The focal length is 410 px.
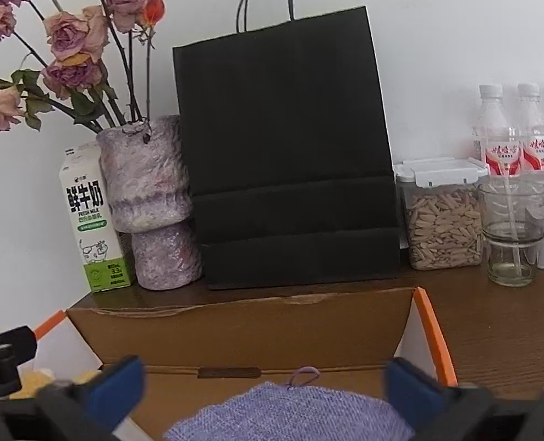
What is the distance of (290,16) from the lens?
50.7 cm

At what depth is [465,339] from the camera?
331 mm

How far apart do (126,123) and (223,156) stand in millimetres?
144

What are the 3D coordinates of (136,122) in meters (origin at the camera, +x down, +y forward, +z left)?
(-0.134, 0.516, 0.180)

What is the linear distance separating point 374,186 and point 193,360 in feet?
0.91

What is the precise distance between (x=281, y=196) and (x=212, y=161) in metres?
0.10

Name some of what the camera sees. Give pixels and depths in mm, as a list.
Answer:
- open cardboard box (242, 326): 329 mm
- flat purple knitted cloth (292, 427): 216 mm

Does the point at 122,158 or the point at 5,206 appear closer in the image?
the point at 122,158

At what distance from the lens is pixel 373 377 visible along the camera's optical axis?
302 millimetres

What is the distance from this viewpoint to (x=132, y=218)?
1.762ft

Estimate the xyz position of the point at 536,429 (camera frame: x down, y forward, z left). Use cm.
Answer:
(4.0, 6.0, -5.3)

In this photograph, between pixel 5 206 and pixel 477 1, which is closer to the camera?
pixel 477 1

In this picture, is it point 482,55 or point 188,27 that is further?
point 188,27

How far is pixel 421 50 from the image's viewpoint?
0.52m

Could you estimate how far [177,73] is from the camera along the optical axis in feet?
1.64

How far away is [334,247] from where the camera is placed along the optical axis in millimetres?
498

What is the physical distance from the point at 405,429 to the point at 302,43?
0.42m

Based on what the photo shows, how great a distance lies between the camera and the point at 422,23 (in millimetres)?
505
